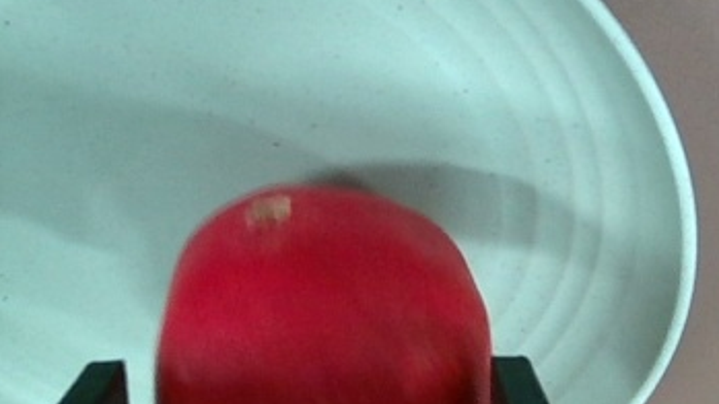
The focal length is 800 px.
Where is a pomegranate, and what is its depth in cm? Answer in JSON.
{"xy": [322, 376], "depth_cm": 13.2}
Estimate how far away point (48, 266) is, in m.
0.209
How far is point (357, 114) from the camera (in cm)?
17.4
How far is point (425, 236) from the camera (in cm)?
16.0
